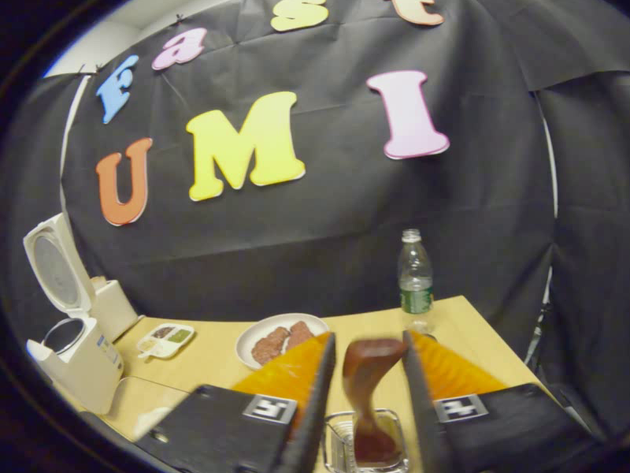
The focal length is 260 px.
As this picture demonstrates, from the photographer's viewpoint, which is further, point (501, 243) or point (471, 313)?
point (501, 243)

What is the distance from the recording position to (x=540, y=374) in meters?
0.550

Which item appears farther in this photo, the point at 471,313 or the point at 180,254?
the point at 180,254

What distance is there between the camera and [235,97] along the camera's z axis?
639 millimetres

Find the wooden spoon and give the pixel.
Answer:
[368,387]

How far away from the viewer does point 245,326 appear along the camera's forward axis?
60.6 centimetres

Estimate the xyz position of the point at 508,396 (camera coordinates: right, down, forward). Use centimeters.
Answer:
(5.7, 6.0, 4.6)

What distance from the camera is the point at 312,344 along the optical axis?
0.125m

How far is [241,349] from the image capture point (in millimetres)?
476

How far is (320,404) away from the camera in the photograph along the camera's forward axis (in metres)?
0.074

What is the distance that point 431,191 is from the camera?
595 millimetres

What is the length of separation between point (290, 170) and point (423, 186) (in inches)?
13.93

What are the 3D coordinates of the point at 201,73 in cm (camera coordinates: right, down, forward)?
(-42.3, -60.4, 61.7)

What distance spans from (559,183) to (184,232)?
3.826 ft

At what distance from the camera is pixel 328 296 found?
702 millimetres

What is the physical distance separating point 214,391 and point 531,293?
930 mm

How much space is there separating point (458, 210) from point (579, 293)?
505 millimetres

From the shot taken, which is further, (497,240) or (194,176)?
(194,176)
